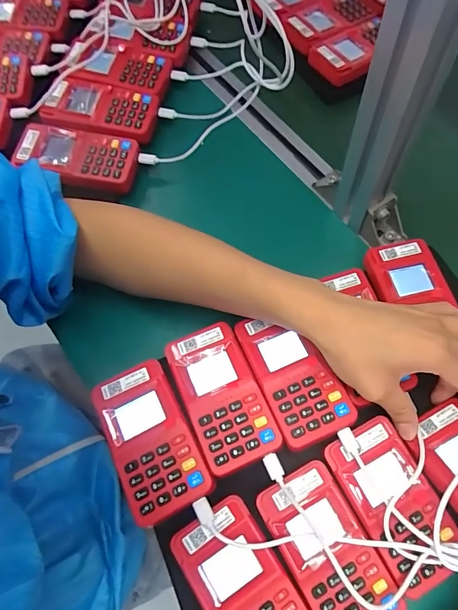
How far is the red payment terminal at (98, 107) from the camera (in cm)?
42.5
